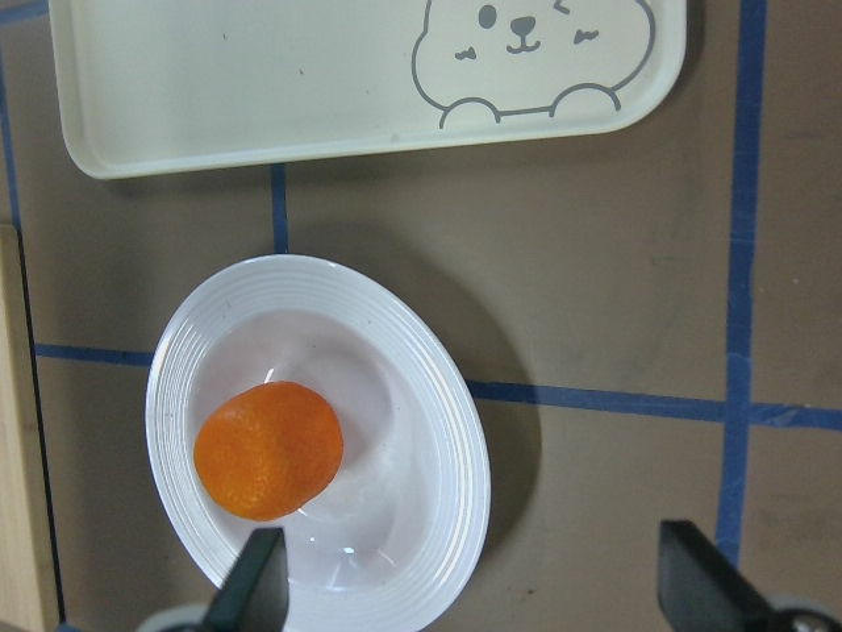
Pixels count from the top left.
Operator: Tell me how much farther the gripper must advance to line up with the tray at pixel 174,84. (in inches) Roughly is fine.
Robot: 9 in
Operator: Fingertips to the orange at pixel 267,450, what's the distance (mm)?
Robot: 170 mm
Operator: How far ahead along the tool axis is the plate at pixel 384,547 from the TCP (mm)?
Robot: 180 mm
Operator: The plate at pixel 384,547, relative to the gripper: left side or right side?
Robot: left
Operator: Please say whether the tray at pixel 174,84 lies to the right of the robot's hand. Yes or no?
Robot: no
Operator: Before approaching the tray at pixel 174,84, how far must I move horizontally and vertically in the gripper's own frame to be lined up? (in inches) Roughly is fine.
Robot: left by 6 in, up by 7 in
